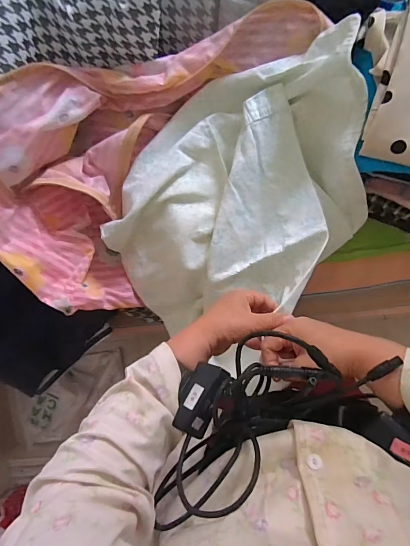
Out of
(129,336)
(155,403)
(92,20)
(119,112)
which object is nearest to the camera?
(155,403)

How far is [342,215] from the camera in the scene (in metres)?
0.558

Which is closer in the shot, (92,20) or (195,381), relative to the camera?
(195,381)

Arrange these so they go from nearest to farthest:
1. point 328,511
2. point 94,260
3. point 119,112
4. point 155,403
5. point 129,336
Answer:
1. point 328,511
2. point 155,403
3. point 119,112
4. point 94,260
5. point 129,336

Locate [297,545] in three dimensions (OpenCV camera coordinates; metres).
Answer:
(0.065, 0.192, 0.255)

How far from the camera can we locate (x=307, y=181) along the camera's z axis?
0.540 metres

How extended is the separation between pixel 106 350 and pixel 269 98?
970mm

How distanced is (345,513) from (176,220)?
421 mm

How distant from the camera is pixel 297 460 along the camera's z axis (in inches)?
12.78

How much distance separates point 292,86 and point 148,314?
1.485 ft

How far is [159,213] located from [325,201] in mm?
246

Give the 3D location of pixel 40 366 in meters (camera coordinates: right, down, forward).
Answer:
(-0.320, 0.181, 0.709)

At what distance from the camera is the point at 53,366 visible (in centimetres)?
70.9

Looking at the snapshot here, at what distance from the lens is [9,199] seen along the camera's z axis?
1.694 feet

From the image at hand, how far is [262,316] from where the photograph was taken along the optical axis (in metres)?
0.423

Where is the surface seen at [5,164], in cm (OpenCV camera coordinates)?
(-26.2, -14.2, 48.9)

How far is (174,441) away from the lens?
1.239 feet

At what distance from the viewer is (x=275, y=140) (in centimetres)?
53.7

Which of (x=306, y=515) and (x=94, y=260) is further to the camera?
(x=94, y=260)

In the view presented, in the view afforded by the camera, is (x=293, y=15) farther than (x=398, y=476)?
Yes

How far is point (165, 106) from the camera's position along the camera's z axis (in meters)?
0.555

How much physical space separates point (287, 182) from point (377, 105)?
0.145 meters

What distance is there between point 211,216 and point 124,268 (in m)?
0.187
